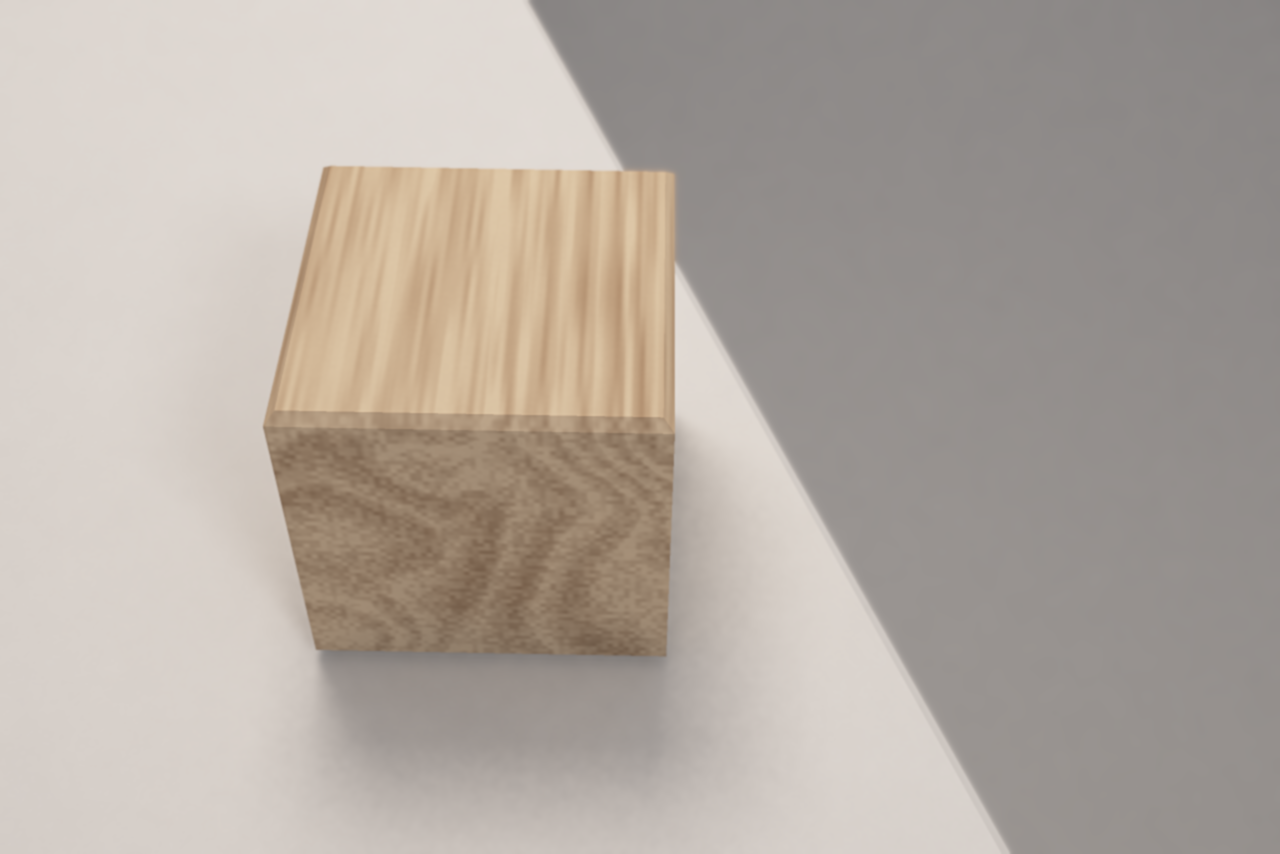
Q: Could a parallel gripper set to 0.078 metres close around the block?
A. No
B. Yes
A: B.
